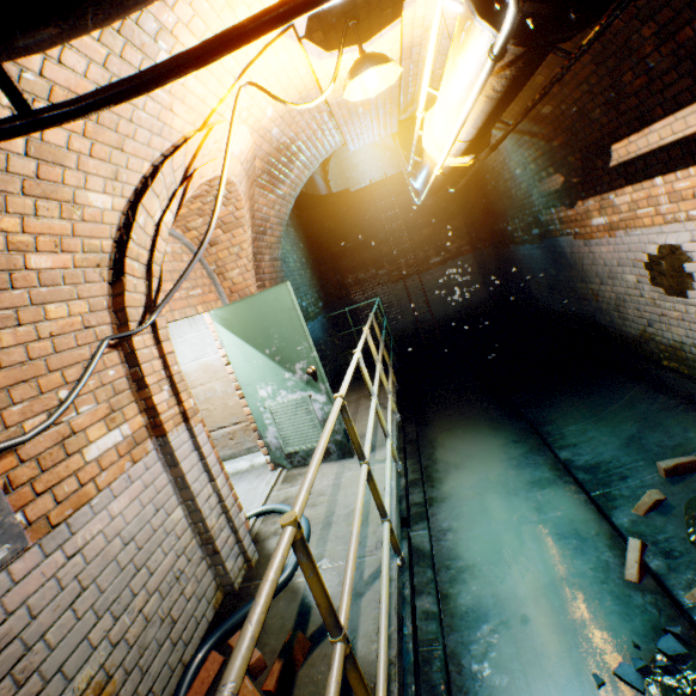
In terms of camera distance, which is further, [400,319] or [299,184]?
[400,319]

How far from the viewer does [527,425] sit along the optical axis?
5689 mm

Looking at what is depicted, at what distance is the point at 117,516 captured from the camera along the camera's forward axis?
230 cm

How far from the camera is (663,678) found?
7.84 ft

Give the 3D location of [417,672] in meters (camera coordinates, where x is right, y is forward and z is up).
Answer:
(0.49, 2.76, -2.29)

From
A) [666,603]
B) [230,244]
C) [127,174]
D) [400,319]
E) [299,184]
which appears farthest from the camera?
[400,319]

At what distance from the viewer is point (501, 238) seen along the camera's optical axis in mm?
9181

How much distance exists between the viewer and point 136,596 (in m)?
2.28

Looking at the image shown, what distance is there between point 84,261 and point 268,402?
2.59m

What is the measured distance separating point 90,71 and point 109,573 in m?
2.70

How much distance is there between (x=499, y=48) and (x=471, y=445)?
5.17 metres

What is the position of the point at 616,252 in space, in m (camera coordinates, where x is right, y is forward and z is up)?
(3.26, 4.65, 1.16)

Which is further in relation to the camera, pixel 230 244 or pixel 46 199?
pixel 230 244

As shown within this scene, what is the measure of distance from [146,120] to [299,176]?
3.40 m

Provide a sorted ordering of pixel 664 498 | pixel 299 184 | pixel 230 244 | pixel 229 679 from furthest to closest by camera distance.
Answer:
pixel 299 184, pixel 230 244, pixel 664 498, pixel 229 679

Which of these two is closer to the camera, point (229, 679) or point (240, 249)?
point (229, 679)

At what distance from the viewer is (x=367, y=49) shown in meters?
3.31

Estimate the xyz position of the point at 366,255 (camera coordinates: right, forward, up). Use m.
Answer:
(0.52, 10.64, 2.60)

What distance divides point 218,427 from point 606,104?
5.55m

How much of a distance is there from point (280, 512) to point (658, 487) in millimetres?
3542

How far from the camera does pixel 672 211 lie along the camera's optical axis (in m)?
3.51

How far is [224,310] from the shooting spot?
4345 mm

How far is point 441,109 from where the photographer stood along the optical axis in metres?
2.58
